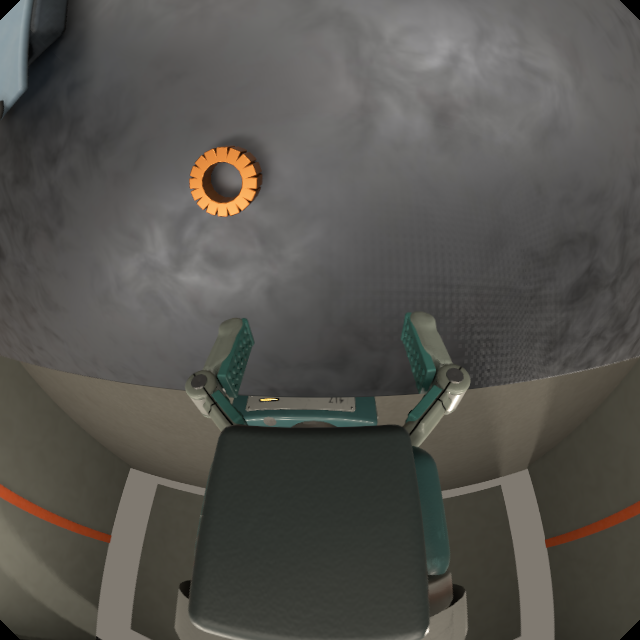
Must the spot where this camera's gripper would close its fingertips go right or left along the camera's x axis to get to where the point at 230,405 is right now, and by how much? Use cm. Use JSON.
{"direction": "left", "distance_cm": 3.3}

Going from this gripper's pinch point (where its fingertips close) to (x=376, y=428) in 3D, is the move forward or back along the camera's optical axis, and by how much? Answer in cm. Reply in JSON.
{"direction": "back", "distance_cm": 8.2}

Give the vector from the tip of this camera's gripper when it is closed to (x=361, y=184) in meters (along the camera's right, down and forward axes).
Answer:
(0.030, -0.109, 0.066)

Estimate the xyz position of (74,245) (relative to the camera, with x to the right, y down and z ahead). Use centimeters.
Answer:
(-29.6, -9.0, 21.2)

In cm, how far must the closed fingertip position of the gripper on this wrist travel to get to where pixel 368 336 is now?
17.8

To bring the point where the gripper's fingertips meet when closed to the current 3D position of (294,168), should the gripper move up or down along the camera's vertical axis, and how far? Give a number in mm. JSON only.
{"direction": "up", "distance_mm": 119}

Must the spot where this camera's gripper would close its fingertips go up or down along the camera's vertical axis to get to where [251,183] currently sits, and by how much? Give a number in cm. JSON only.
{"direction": "up", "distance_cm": 10.3}

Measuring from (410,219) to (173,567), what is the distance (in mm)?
7682

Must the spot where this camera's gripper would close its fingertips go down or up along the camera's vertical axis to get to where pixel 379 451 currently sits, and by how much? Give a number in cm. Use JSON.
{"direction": "down", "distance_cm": 1.6}

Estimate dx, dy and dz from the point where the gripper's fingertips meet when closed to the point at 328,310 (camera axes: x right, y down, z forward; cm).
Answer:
(0.6, -1.3, 14.8)

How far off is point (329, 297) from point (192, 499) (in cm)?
741.0

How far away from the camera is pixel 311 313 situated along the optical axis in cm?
27.1

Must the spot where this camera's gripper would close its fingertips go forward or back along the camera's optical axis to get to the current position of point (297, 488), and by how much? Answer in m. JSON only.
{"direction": "back", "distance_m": 0.089}

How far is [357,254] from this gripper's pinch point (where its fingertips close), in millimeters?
127

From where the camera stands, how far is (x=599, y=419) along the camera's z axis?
2.329 m

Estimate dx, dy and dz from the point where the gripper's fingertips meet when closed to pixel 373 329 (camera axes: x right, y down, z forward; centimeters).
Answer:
(5.5, 0.7, 16.3)

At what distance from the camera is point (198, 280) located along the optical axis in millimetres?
247

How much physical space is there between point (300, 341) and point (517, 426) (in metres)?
3.412

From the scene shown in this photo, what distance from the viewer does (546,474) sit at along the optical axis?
130.26 inches

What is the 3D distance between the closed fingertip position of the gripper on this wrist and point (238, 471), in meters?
0.090
